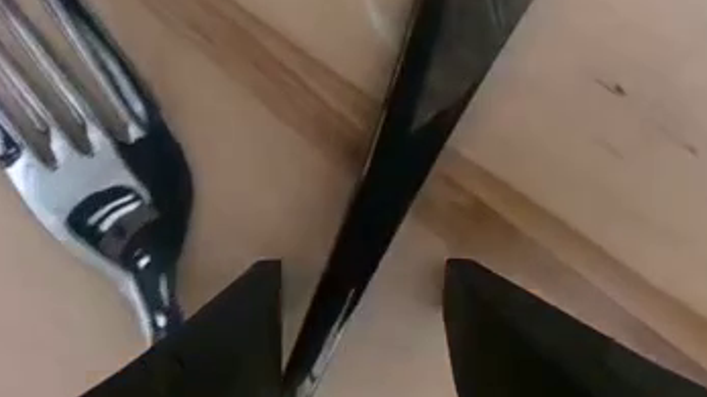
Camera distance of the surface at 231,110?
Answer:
Approx. 9.8 cm
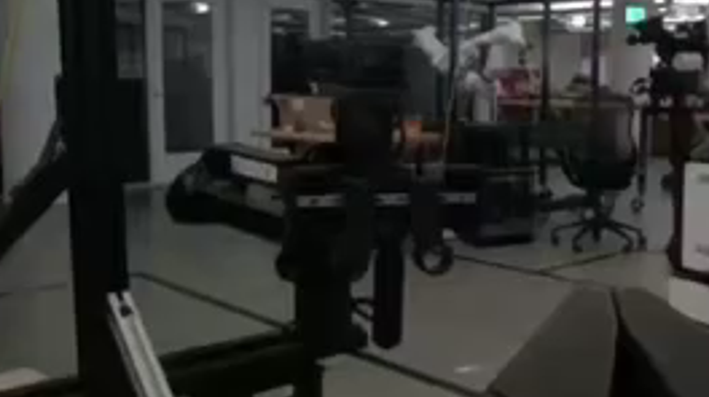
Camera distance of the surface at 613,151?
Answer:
Approx. 426.1 cm
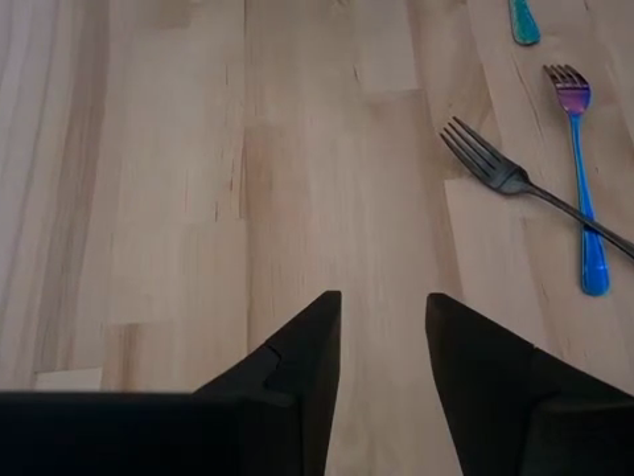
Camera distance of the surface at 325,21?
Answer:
Approx. 35.1 cm
